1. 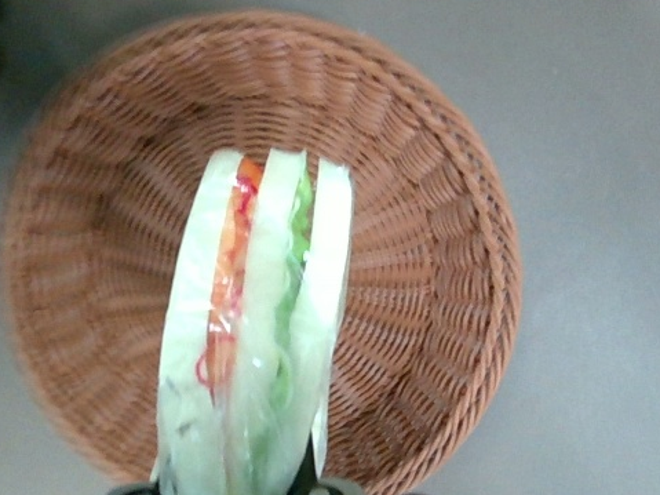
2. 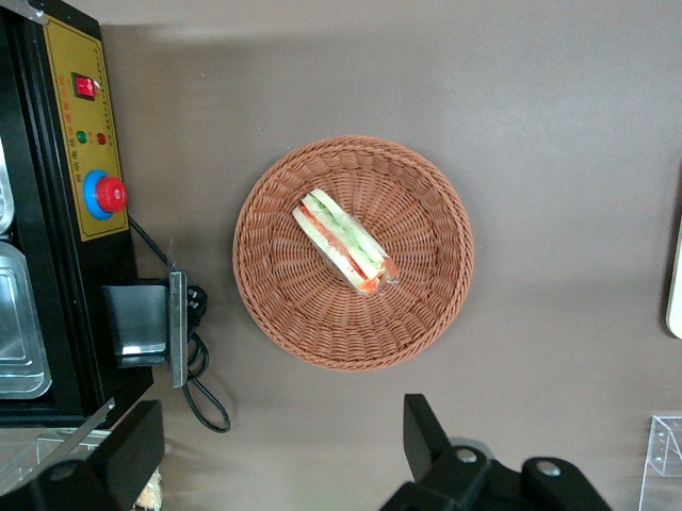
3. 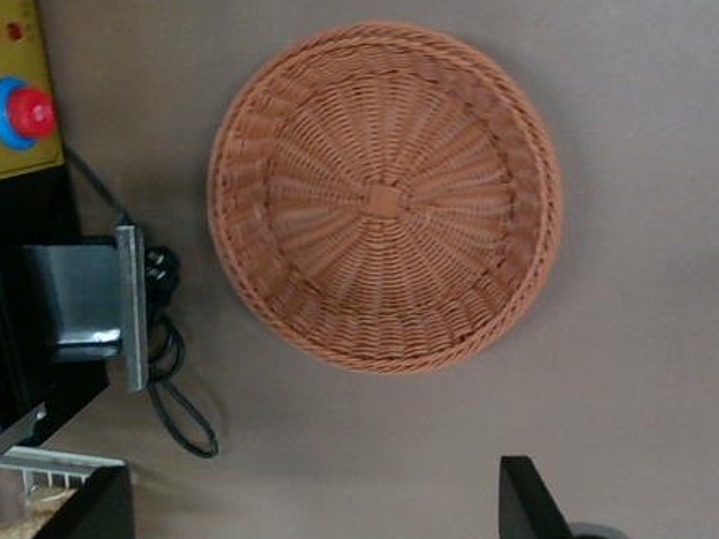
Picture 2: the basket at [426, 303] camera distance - 54.0 centimeters
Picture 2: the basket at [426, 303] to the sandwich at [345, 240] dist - 15.5 centimeters
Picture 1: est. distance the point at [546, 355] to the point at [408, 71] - 20.0 centimeters
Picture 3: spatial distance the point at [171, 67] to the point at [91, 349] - 26.5 centimeters
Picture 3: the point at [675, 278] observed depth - 54.2 centimeters
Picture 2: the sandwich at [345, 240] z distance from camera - 45.9 centimeters
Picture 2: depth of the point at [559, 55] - 49.2 centimeters
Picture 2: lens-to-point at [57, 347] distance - 46.0 centimeters
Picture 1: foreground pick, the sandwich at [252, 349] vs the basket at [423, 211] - the sandwich
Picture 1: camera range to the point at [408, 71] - 26.9 centimeters
